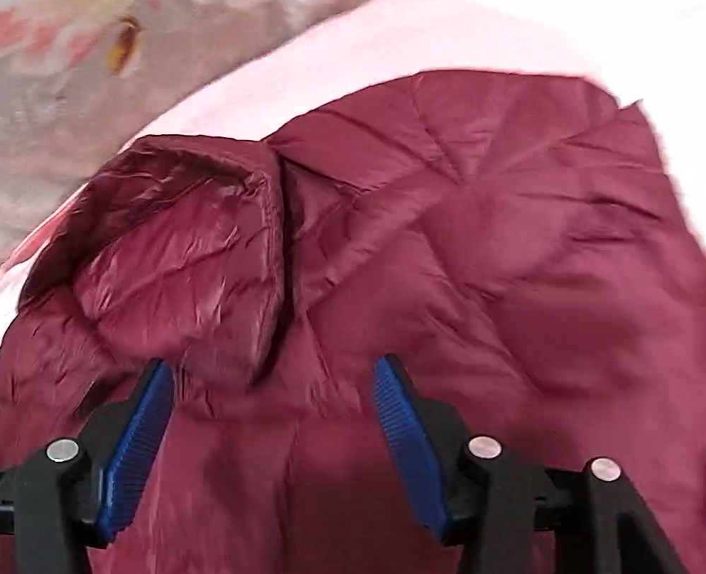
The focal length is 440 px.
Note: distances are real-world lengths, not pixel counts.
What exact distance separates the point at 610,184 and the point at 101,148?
1.308 ft

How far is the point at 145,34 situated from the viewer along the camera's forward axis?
26.0cm

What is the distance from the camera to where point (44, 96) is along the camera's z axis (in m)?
0.260

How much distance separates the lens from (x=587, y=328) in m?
0.124

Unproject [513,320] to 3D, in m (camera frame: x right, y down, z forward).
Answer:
(0.053, 0.011, 0.138)

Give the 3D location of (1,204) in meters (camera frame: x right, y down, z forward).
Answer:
(-0.366, -0.082, 0.343)

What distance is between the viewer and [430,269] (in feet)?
0.521

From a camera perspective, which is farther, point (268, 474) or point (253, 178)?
point (253, 178)

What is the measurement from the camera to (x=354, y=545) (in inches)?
5.16

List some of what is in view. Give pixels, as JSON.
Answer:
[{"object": "pink blanket", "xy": [627, 1]}]

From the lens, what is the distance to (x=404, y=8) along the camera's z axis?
0.918ft

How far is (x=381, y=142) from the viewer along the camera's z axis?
0.189 metres

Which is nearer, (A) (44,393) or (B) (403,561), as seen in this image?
(B) (403,561)

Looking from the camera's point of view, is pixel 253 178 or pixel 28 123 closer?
pixel 253 178

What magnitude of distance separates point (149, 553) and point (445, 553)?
0.449 ft

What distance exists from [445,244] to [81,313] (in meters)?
0.244

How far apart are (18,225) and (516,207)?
49.5cm

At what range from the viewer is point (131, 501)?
73 mm
